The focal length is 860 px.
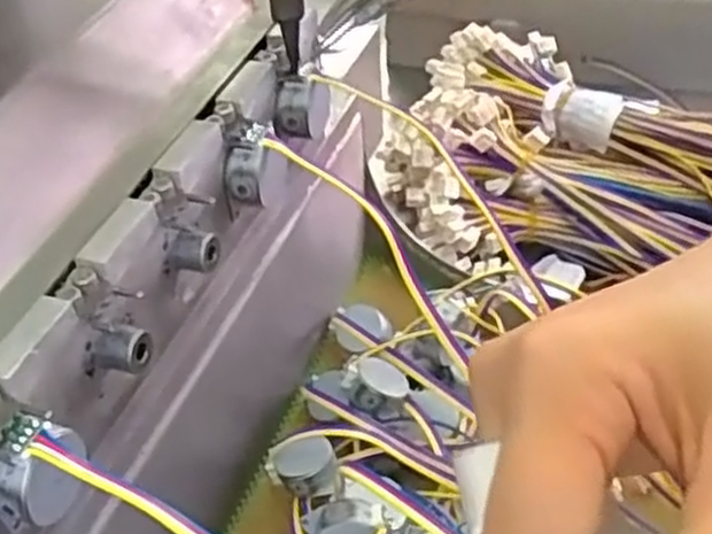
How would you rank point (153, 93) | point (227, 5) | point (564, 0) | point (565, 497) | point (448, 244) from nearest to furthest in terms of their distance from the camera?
point (565, 497) → point (153, 93) → point (227, 5) → point (448, 244) → point (564, 0)

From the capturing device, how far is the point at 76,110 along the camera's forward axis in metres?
0.272

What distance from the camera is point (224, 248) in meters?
0.308

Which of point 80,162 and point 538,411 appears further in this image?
point 80,162

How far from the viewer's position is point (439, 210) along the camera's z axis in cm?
54.4

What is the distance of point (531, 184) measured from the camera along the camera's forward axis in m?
0.562

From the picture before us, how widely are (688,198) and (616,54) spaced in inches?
8.70

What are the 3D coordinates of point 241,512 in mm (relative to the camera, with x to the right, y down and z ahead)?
(-49, 104, 359)

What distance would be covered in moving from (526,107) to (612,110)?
0.188ft

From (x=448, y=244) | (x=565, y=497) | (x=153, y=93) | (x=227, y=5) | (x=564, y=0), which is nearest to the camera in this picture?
(x=565, y=497)

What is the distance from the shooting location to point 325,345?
1.396 ft

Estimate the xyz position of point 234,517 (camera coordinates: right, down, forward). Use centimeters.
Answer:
(-5.1, 10.5, 35.5)

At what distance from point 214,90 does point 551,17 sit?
46.2cm

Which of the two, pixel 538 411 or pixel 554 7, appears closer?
pixel 538 411

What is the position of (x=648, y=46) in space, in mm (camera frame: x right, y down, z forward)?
(227, -174, 729)

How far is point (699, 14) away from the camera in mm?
690

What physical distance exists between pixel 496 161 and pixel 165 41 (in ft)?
0.992

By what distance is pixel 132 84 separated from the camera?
11.49 inches

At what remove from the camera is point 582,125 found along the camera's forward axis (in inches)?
23.27

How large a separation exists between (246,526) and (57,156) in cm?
17.9

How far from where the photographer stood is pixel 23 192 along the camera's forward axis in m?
0.247

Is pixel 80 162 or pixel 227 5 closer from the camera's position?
pixel 80 162

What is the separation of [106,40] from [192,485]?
17.8 cm
